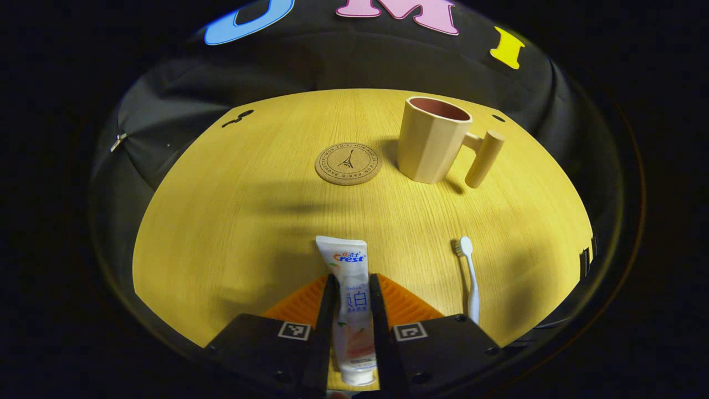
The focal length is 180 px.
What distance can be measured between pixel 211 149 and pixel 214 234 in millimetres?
270

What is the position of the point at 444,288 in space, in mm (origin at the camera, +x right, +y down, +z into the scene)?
(87, 90, 136)

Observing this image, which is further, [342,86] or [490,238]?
[342,86]

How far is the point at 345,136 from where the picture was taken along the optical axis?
281 millimetres

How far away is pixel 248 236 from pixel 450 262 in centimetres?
21.8

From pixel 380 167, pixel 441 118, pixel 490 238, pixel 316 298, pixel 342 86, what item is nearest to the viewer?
pixel 316 298

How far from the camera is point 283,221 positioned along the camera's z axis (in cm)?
18.4

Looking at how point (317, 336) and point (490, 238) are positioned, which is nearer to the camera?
point (317, 336)

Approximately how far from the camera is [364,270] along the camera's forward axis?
13.2cm

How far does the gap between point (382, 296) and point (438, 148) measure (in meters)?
0.166

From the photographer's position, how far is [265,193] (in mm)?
209

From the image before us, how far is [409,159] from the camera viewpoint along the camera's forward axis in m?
0.201

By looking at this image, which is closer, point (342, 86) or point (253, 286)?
point (253, 286)

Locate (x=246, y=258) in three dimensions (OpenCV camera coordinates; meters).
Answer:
(-0.114, 0.064, 0.156)

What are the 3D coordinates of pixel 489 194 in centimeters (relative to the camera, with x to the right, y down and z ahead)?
(19.7, -1.7, 20.1)

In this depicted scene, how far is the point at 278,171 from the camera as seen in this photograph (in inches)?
9.15

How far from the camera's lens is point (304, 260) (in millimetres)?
158

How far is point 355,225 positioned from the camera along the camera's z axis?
180 mm

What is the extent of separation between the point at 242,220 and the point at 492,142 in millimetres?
291

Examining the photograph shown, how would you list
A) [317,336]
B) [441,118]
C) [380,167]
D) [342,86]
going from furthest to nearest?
1. [342,86]
2. [380,167]
3. [441,118]
4. [317,336]

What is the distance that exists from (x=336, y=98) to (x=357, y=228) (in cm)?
42.5

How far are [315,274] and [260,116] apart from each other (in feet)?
1.488

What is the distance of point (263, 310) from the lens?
0.406 ft
